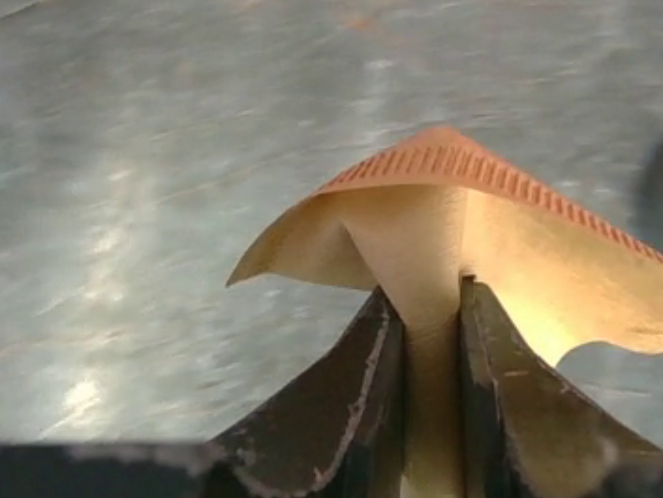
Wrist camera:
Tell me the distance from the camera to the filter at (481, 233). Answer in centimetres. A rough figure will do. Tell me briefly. Around 14 centimeters.
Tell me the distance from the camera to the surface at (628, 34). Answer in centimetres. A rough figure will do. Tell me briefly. Around 40 centimeters.
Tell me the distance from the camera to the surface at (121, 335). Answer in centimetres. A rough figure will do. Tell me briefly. Around 31 centimeters.
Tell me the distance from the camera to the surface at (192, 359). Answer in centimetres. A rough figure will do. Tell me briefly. Around 33 centimeters.
